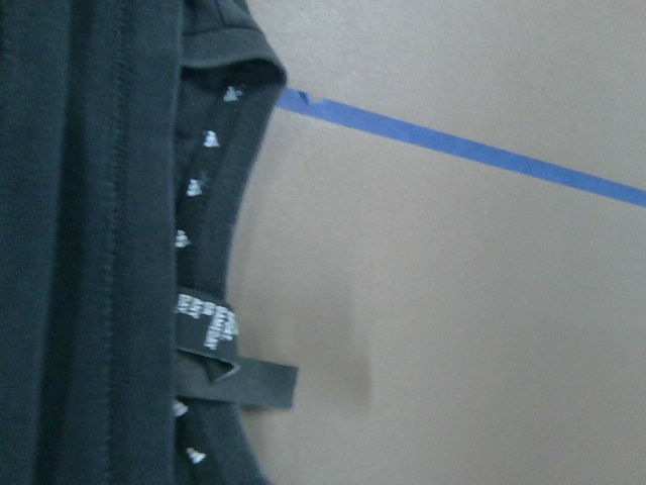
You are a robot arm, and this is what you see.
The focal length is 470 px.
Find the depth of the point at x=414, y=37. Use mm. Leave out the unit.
229
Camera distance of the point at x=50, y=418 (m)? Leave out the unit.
0.145
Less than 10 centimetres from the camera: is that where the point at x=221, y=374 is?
No.
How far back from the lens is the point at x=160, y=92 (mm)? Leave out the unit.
170
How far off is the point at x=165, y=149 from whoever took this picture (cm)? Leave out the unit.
16.8
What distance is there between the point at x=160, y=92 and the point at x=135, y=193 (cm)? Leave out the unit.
3.9
